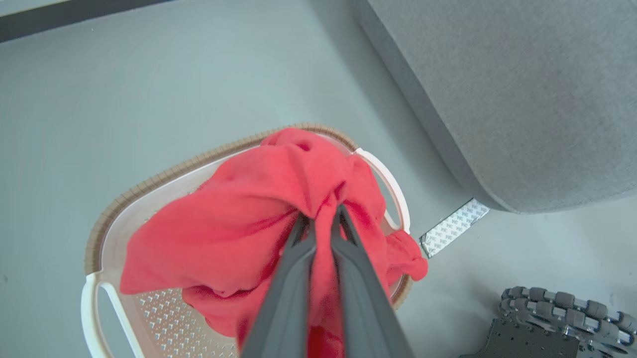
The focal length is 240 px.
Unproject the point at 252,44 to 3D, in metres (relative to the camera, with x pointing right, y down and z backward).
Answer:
(-0.133, -0.291, -0.482)

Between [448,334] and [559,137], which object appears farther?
[448,334]

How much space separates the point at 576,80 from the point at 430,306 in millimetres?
384

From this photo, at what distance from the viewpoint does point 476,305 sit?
1.484 feet

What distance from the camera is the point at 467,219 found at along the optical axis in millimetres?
495

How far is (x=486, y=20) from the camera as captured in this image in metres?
0.265

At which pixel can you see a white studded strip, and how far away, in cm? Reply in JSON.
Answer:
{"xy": [456, 225], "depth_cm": 48.8}

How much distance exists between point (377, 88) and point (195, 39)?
14.80 inches

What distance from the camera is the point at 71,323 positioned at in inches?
12.03

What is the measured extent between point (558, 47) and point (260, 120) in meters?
0.413

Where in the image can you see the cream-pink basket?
(124, 199)

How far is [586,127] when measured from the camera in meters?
0.240

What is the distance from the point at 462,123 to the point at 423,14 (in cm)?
15.6

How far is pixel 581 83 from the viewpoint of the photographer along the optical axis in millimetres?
229

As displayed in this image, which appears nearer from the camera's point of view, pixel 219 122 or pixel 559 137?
pixel 559 137

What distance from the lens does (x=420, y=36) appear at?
334 millimetres

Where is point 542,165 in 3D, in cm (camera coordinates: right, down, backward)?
(27.2, -3.0, -28.6)

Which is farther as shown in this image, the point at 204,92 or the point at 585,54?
the point at 204,92

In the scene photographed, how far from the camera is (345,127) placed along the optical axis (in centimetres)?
48.2

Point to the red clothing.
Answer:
(259, 199)
